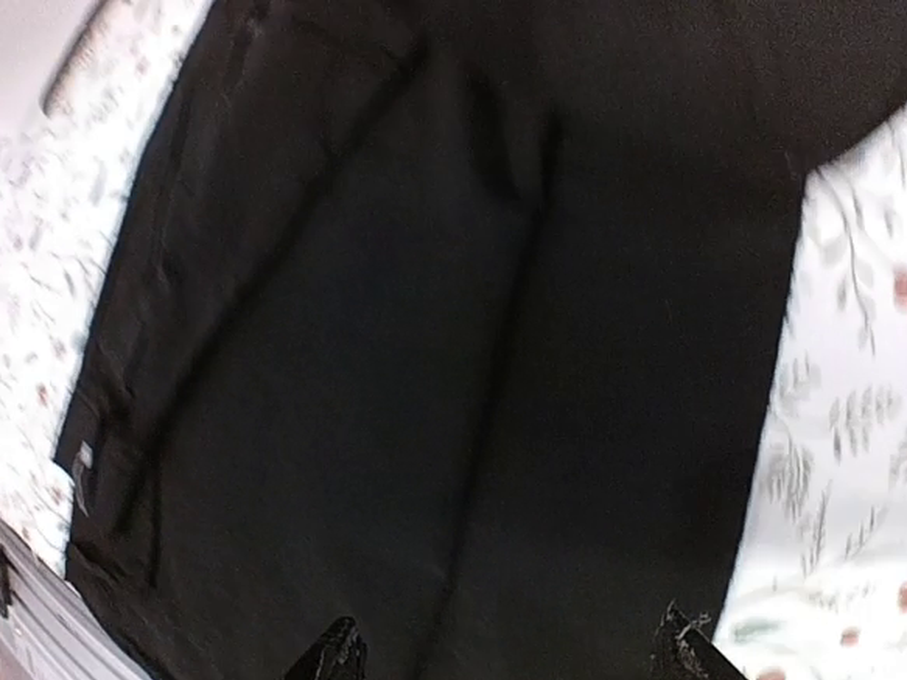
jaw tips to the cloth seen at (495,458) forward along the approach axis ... 3.2 inches.
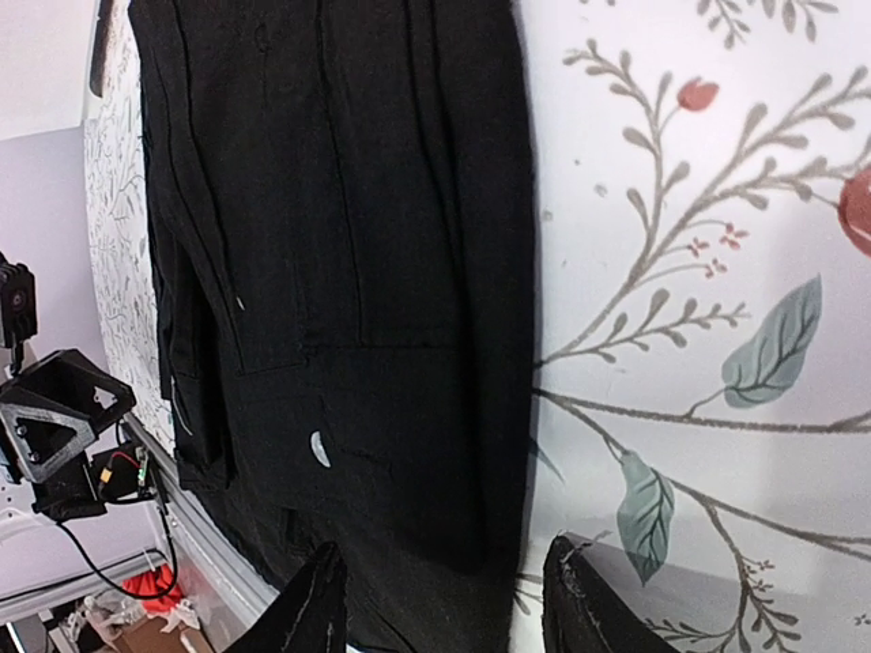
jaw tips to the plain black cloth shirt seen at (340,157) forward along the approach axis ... 2.0 inches.
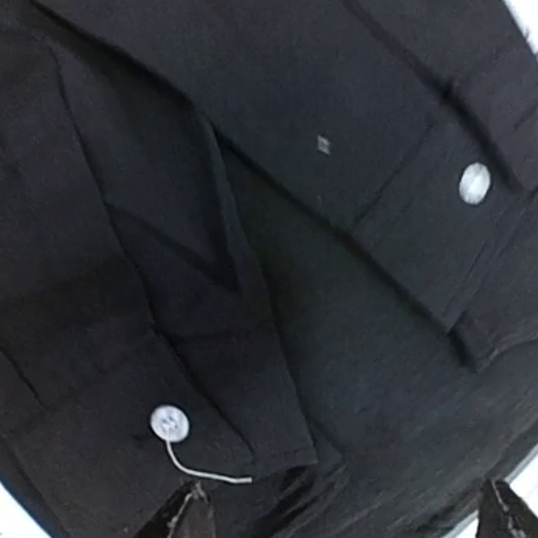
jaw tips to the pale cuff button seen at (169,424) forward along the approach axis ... 1.9 inches.
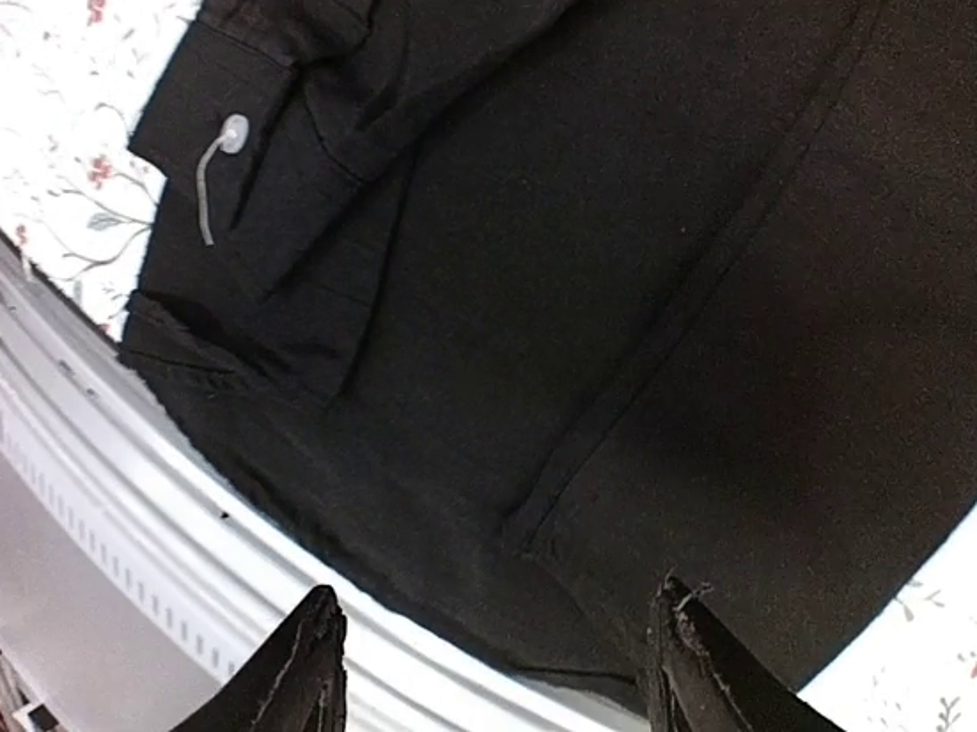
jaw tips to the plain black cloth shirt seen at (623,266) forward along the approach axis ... 2.6 inches.
